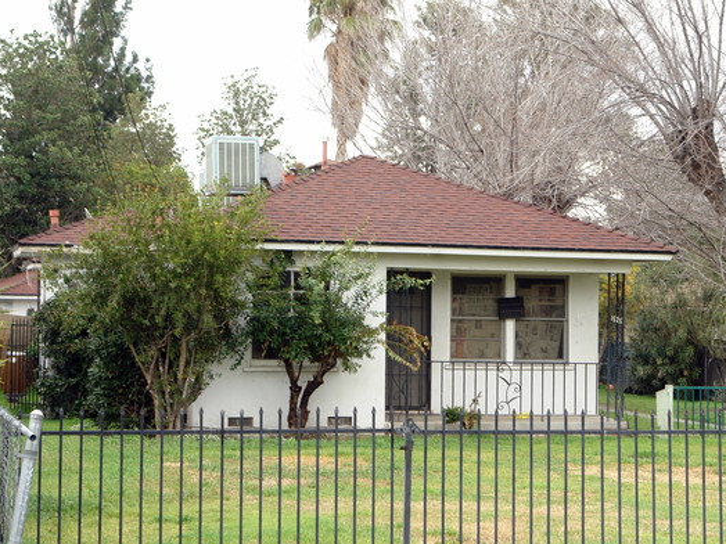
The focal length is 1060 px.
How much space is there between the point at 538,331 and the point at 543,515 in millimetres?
7276

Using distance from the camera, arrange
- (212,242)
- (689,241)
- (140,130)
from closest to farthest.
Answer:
1. (212,242)
2. (689,241)
3. (140,130)

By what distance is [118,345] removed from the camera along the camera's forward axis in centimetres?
1603

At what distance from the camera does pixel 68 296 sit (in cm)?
1517

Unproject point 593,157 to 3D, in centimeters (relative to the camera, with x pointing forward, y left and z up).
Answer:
(2398, -522, 260)

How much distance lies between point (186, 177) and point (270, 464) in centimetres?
472

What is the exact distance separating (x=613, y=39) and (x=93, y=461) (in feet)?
41.8

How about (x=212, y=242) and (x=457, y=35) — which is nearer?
(x=212, y=242)

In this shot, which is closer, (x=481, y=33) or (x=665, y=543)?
(x=665, y=543)

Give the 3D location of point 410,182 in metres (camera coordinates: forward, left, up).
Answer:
(19.46, -0.88, 1.65)

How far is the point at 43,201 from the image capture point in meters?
44.5

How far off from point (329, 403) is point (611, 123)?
731 cm

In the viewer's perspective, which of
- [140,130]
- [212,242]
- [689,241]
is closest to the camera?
[212,242]

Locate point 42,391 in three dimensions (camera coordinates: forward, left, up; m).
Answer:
(18.05, 5.42, -2.01)

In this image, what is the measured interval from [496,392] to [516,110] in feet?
44.2

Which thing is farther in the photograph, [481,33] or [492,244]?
[481,33]

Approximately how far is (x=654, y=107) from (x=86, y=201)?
99.9ft

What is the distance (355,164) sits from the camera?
20.1m

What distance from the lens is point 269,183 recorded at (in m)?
22.4

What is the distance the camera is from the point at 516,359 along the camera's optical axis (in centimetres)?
1744

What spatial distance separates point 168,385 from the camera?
15.3 meters

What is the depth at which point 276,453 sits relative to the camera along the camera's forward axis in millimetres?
14201

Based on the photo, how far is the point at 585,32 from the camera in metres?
19.5
